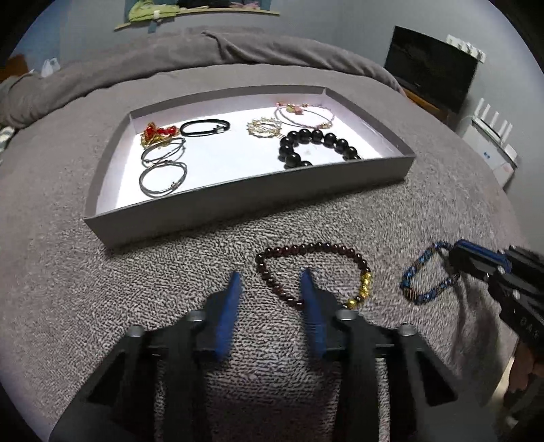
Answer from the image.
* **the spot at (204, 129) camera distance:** 22.3 cm
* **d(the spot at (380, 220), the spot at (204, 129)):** 21.3 cm
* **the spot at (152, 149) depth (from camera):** 19.4 cm
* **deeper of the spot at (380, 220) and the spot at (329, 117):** the spot at (329, 117)
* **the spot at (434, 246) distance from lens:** 14.1 cm
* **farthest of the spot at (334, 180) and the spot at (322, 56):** the spot at (322, 56)
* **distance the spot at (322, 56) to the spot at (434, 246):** 72.9 cm
